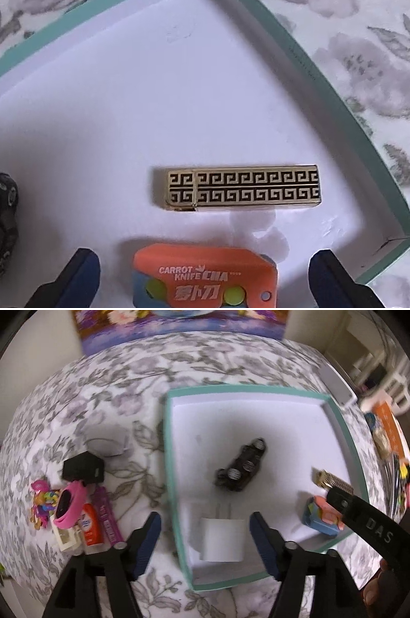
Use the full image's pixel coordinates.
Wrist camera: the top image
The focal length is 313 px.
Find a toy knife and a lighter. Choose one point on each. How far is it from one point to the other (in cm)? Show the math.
Toy knife: pixel (203, 289), depth ~ 13.8 cm
Lighter: pixel (240, 186), depth ~ 15.5 cm
Gap across the image ~ 5.1 cm
Depth gap = 15.5 - 13.8 = 1.7 cm
Total distance = sqrt(gap across the image**2 + depth gap**2) = sqrt(5.1**2 + 1.7**2) = 5.4 cm
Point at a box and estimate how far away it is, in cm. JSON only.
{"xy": [299, 56], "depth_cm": 16.4}
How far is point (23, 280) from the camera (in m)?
0.167
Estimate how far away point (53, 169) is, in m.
0.184
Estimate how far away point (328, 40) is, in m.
0.194
